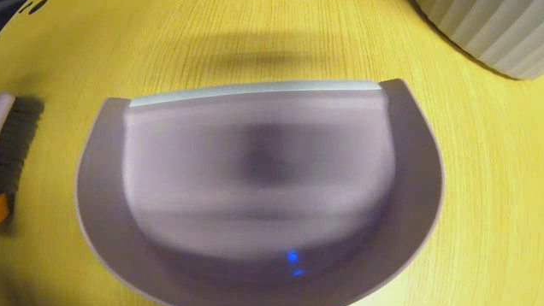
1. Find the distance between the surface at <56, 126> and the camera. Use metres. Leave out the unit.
0.186
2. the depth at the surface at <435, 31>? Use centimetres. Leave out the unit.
21.6
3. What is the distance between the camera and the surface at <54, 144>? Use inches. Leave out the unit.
7.1
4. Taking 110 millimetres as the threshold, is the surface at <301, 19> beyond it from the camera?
yes
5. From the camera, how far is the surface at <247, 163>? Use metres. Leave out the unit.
0.149
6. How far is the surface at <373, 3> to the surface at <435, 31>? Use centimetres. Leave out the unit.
7.0
